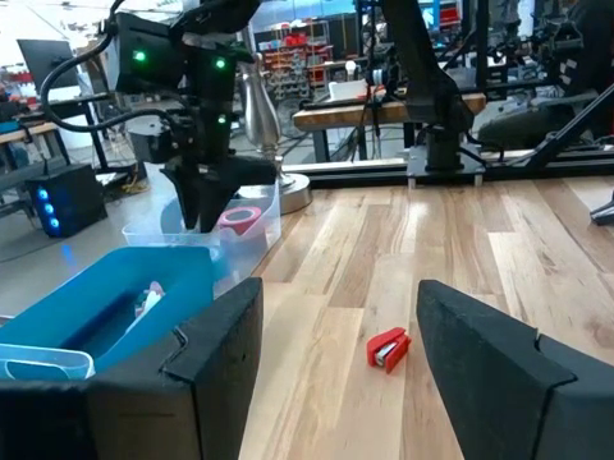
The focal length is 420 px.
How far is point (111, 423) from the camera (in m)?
0.04
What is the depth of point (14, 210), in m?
3.46
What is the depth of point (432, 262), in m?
0.49
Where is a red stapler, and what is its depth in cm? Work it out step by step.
Position in the image: (388, 345)
Edges: (371, 366), (403, 328)
Apparent span = √((403 - 371)² + (366 - 328)²) = 50 px
True span ≈ 4.3 cm
Distance = focal length · true span / apparent span = 420 · 4.3 / 50 = 36.1 cm
